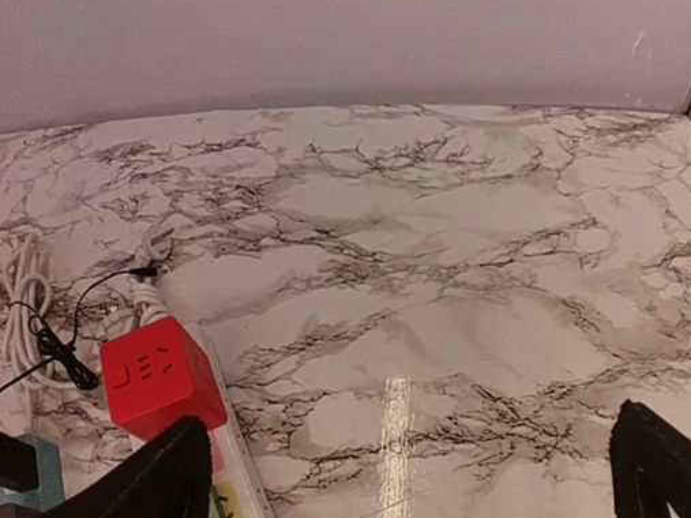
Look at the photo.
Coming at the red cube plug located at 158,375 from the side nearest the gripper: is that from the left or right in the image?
right
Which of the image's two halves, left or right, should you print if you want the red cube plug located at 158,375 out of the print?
right
